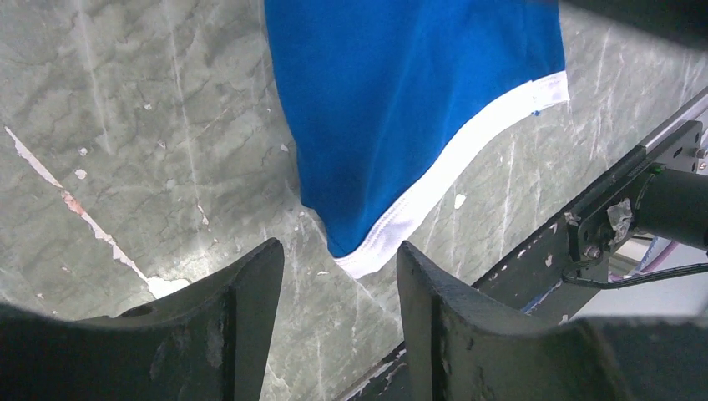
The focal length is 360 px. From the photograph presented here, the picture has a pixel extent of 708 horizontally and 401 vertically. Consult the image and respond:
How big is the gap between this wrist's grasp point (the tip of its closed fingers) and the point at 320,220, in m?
0.047

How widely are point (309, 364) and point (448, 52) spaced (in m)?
0.198

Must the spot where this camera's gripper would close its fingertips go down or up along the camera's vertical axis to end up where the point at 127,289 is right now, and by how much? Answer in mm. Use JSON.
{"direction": "down", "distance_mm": 21}

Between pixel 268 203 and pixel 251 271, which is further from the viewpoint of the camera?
pixel 268 203

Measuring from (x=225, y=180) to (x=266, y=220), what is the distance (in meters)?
0.029

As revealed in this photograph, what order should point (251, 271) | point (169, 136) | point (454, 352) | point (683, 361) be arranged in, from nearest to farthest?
point (683, 361)
point (454, 352)
point (251, 271)
point (169, 136)

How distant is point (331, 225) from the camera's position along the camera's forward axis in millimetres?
177

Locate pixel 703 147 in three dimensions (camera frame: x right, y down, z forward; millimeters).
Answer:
(384, -61, 391)

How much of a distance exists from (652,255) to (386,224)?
0.390 m

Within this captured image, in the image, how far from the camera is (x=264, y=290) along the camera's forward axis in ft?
0.384

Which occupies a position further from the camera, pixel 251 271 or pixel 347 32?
pixel 347 32

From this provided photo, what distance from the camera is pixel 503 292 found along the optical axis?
0.293 metres

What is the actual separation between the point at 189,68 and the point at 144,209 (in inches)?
2.42

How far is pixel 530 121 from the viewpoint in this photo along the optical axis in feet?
0.824

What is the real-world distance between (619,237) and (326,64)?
0.326m

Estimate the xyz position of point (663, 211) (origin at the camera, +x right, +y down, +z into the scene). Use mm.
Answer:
(273, 8, 313)

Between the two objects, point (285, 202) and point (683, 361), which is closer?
point (683, 361)

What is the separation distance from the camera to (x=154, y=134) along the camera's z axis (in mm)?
146

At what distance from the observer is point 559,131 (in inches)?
10.62

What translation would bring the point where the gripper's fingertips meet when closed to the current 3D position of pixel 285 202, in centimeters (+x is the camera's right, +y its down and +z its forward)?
(-2.8, -1.8, 3.2)

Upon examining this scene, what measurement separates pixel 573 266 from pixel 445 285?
0.293m

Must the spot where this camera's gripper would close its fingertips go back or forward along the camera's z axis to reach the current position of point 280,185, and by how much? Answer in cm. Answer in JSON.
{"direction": "forward", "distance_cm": 2.8}

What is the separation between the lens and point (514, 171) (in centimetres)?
25.8

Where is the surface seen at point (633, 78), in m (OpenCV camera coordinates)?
(0.234, -0.103, 0.297)

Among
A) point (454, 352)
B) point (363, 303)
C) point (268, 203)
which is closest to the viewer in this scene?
point (454, 352)

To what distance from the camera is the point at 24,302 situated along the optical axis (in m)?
0.141

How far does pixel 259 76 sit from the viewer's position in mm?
159
